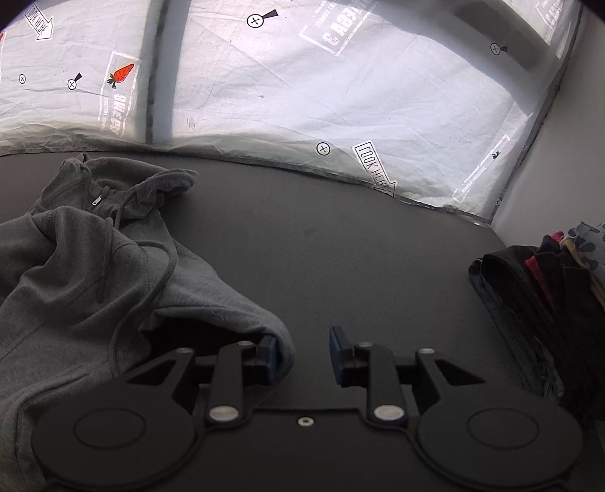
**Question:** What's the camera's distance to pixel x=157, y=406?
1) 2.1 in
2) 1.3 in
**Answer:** 1) 2.1 in

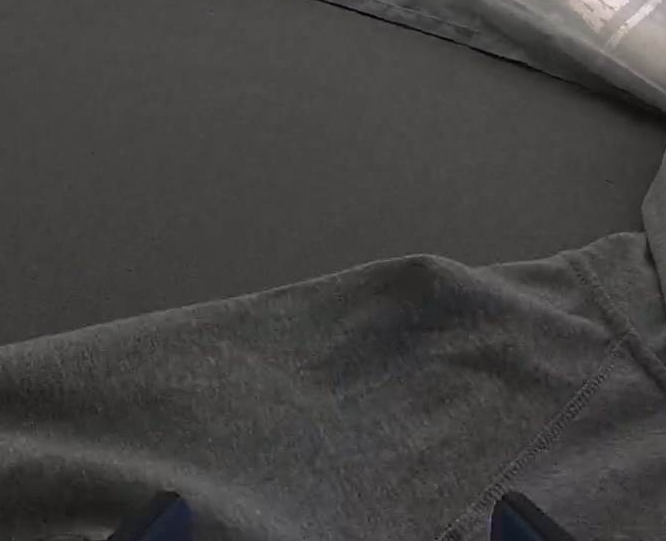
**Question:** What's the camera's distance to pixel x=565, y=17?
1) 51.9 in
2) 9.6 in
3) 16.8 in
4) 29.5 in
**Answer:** 3) 16.8 in

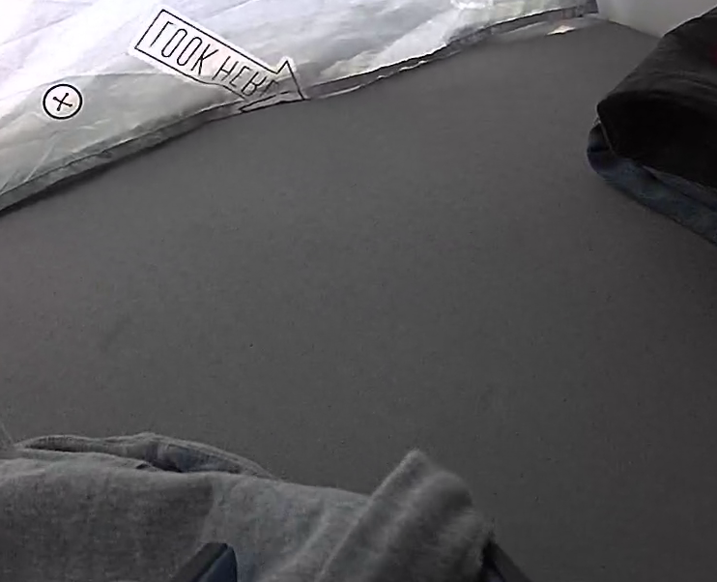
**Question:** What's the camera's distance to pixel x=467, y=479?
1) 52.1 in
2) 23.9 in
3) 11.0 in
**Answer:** 3) 11.0 in

